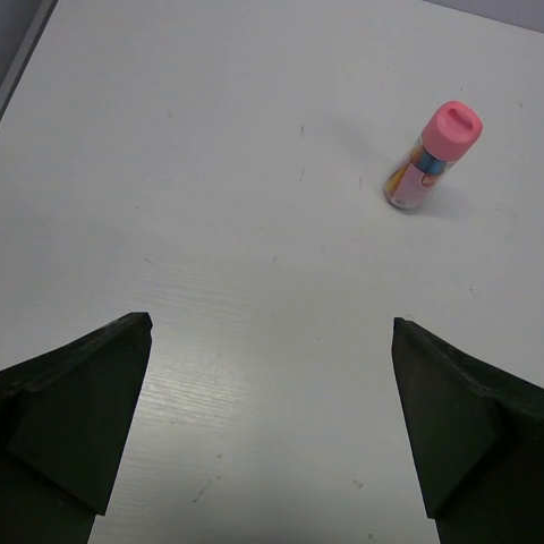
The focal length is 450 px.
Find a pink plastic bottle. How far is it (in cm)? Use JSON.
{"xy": [453, 129], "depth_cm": 36.6}
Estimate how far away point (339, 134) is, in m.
0.497
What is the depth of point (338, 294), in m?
0.429
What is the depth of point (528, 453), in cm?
6.4
